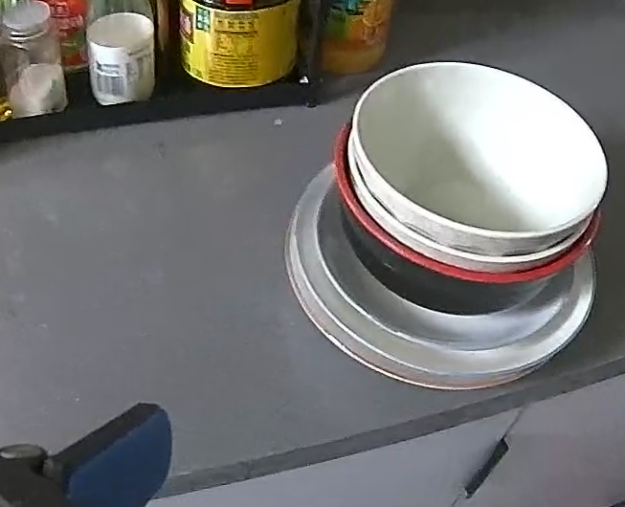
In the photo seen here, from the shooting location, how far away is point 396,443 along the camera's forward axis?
479 mm

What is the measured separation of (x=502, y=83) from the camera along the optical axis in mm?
453

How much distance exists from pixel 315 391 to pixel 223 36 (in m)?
0.30

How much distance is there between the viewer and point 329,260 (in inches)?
17.71

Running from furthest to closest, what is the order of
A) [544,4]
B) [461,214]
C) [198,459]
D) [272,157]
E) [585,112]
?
[544,4]
[585,112]
[272,157]
[461,214]
[198,459]

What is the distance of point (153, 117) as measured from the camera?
0.59 metres

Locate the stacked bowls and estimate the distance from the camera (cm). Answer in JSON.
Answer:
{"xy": [477, 167], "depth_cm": 47.4}

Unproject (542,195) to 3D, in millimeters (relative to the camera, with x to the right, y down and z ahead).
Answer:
(147, -37, 438)

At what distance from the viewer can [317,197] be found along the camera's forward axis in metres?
0.49

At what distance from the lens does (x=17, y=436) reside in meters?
0.40

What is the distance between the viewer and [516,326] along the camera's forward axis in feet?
1.40

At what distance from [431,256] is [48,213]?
0.989 ft

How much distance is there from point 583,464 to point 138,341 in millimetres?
547

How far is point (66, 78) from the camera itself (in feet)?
1.95

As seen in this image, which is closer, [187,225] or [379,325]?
[379,325]

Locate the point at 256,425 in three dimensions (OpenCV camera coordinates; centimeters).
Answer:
(-3.6, 10.5, 42.7)

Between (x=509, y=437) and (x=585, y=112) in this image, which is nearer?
(x=509, y=437)

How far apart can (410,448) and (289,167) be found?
0.24 meters
